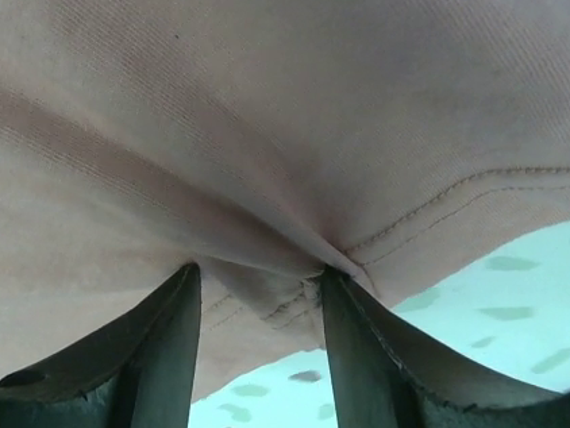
Query: Tell me the distance between the surface at 338,295 and the surface at 27,224. (Unit: centimetres)
Result: 8.1 cm
Query: how far away is the surface at 370,304 from the camera in this shot
(Unit: centimetres)
Result: 10.9 cm
Query: Can you tell me whether the surface at 166,347 or the surface at 16,328 is closer to the camera?
Result: The surface at 166,347
Query: farther from camera: the surface at 27,224 or the surface at 300,390?
Result: The surface at 300,390
Query: Give me the range from the camera to the surface at 188,236. (Unit: centimetres)
Result: 13.5 cm
Query: Depth estimate for the surface at 338,295, please. (Unit: centimetres)
Result: 12.0 cm
